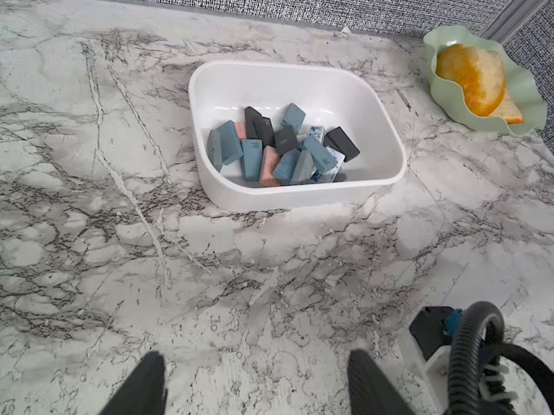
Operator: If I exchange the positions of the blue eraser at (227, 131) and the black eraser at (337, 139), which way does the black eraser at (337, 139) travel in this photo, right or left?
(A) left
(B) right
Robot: A
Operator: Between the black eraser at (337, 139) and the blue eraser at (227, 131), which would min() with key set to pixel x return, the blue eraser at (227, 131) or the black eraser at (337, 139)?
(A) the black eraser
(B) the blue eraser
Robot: B
